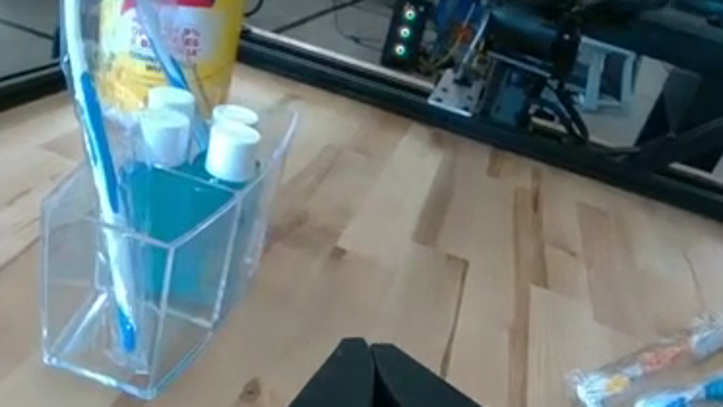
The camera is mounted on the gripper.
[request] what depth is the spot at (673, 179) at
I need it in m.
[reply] 0.705 meters
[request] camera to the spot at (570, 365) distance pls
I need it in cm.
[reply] 36.5 centimeters
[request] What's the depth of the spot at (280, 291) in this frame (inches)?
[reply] 13.8 inches
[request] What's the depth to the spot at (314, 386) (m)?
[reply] 0.085 meters
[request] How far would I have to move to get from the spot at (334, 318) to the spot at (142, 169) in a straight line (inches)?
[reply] 5.3 inches
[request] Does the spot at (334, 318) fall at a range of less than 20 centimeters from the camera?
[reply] No
